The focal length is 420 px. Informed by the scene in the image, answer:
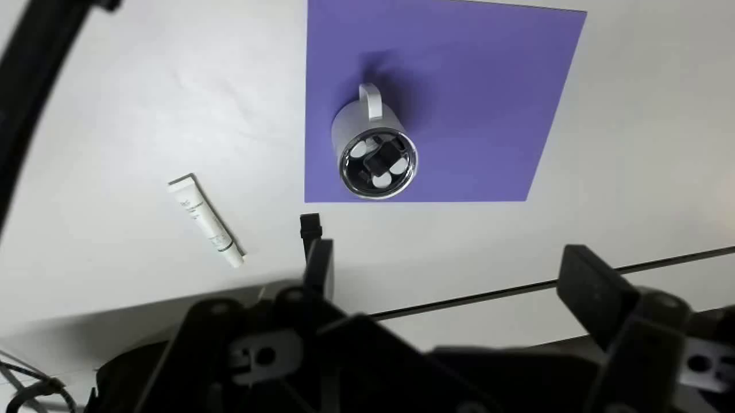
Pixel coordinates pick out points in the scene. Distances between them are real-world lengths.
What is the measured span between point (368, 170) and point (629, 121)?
1.306 feet

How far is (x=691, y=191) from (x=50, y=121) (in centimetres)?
90.4

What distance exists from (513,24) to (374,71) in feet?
0.556

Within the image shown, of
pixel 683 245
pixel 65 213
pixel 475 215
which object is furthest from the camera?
pixel 683 245

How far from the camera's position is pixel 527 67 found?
1.708 feet

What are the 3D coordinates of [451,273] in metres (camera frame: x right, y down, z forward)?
(0.135, 0.106, 0.692)

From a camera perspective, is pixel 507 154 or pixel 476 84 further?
pixel 507 154

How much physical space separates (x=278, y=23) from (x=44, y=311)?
1.688 feet

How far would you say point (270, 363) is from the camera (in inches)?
4.54

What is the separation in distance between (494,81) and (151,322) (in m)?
0.596

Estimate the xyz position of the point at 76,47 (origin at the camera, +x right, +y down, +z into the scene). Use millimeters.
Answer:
(-296, -164, 426)

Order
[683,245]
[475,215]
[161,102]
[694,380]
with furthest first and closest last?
[683,245] → [475,215] → [161,102] → [694,380]

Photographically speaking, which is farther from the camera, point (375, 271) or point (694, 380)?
point (375, 271)

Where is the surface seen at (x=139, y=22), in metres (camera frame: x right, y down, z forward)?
(-0.231, -0.188, 0.424)

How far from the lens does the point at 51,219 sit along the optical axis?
1.704 feet

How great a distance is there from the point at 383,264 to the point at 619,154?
0.385m

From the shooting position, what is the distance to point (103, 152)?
0.487 metres

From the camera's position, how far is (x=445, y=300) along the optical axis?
72.5 cm

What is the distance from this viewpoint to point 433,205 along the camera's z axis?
24.05 inches

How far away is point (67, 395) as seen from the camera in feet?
2.200

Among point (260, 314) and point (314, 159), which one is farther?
point (314, 159)

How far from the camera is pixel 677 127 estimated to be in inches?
24.10

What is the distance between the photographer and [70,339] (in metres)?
0.626
